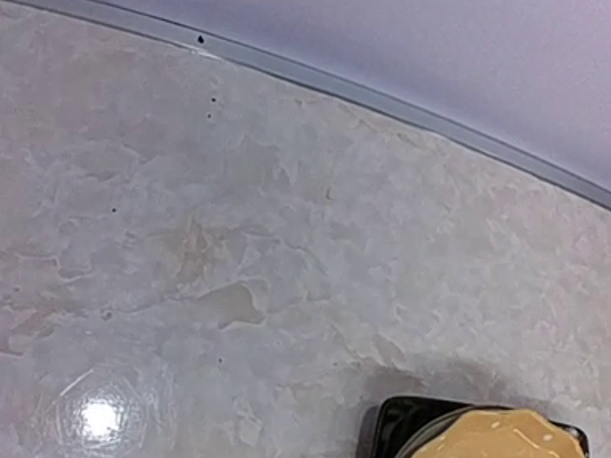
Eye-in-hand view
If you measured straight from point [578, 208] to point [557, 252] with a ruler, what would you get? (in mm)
Around 71 mm.

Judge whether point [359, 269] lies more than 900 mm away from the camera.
No.

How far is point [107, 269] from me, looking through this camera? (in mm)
Around 333 mm.

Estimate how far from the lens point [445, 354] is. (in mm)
Around 397 mm.

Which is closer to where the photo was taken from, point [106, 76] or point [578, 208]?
Point [106, 76].

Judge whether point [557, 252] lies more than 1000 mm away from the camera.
No.

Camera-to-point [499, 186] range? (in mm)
Around 490 mm.

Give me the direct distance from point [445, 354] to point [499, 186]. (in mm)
Around 176 mm.

